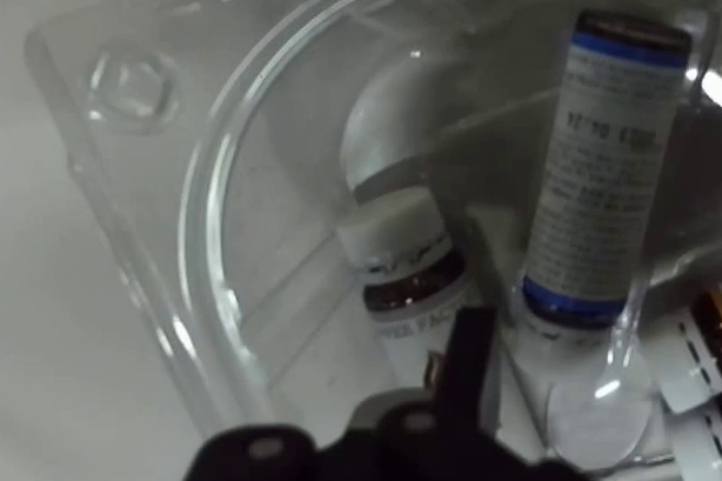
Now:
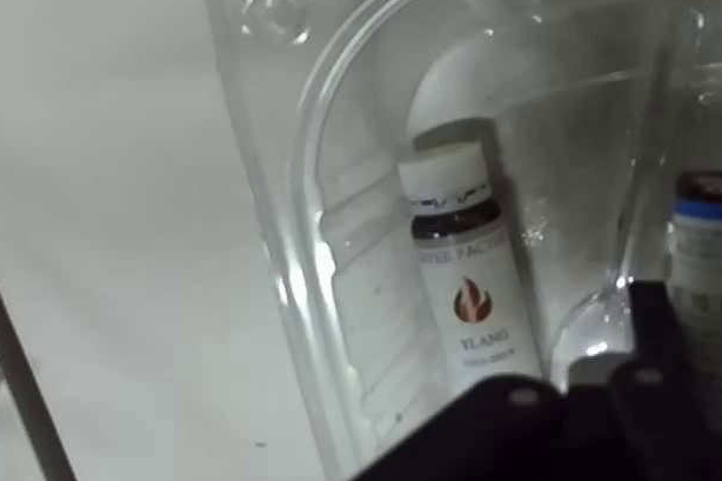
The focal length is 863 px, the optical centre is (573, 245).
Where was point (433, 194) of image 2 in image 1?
[380, 259]
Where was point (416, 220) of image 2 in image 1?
[367, 290]
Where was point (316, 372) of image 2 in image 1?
hidden
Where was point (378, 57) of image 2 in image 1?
[291, 102]
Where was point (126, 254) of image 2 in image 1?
[40, 368]
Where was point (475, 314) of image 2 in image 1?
hidden
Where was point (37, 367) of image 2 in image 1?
out of view
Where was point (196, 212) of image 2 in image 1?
[112, 309]
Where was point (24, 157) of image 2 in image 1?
out of view
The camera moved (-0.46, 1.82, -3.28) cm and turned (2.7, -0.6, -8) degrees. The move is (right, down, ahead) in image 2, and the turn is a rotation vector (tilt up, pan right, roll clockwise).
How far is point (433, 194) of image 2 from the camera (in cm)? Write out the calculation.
Same point in image 1: (380, 259)
Lens distortion: small
Corrected for the turn = (380, 259) rotated by (-2.7, 0.6, 8) degrees = (386, 273)
Disparity in y = 273 - 194 = 79 px
Pixels from centre = 273 - 245 = 28 px
Depth = (focal length · move down - pixels from centre · move ahead) / disparity = (863 · 1.82 - 28 · (-3.28)) / 79 = (1570.66 - (-91.84)) / 79 = 1662.5 / 79 = 21.0 cm
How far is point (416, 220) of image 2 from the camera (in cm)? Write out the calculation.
Same point in image 1: (367, 290)
Lens distortion: small
Corrected for the turn = (367, 290) rotated by (-2.7, 0.6, 8) degrees = (369, 302)
Disparity in y = 302 - 220 = 82 px
Pixels from centre = 302 - 245 = 57 px
Depth = (focal length · move down - pixels from centre · move ahead) / disparity = (863 · 1.82 - 57 · (-3.28)) / 82 = (1570.66 - (-186.96)) / 82 = 1757.62 / 82 = 21.4 cm
